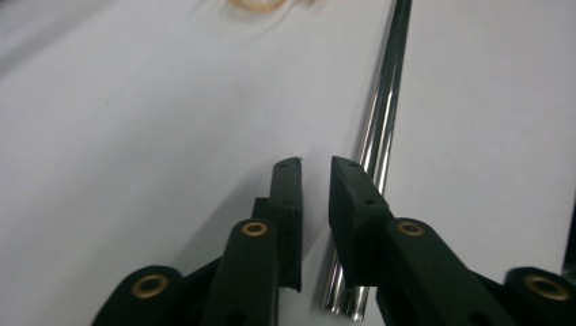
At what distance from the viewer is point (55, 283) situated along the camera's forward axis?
9.8 cm

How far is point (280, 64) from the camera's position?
14.3 centimetres

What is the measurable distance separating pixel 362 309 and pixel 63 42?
0.536 feet

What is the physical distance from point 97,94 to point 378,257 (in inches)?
4.98

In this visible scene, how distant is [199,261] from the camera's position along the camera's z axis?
0.348 feet

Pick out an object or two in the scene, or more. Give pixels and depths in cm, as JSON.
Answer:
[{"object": "steel chopsticks", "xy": [379, 136], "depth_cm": 13.5}]

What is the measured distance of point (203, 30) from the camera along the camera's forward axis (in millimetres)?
143

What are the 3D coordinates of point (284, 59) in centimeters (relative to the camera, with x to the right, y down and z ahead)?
(-0.2, -5.1, 14.4)

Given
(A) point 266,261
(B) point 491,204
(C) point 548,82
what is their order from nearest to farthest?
(A) point 266,261
(B) point 491,204
(C) point 548,82

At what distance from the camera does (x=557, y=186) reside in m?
0.14

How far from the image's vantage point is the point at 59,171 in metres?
0.11

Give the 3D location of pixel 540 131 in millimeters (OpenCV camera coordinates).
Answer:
(130, -17, 151)

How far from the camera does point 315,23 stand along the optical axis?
155 mm

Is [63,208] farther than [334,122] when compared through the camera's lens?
No

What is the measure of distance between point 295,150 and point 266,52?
5.3cm

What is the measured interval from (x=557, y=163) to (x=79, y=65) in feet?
0.75

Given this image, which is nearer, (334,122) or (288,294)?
(288,294)

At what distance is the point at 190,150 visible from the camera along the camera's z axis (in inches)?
4.76
